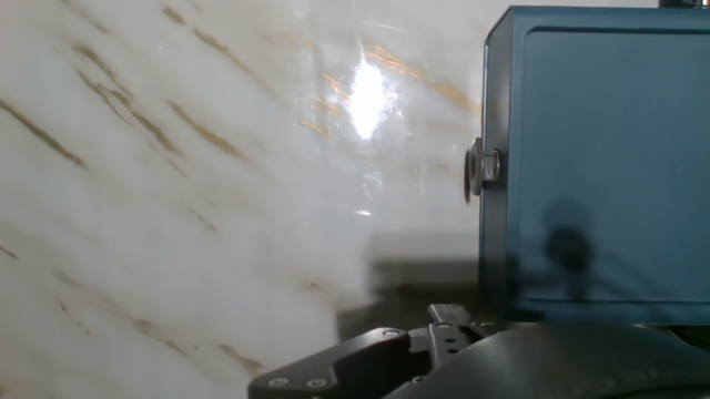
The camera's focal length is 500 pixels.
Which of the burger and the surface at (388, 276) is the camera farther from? This photo doesn't show any burger.
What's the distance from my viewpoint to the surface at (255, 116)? 396 millimetres.
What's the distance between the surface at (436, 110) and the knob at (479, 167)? Around 75 millimetres, point to point.
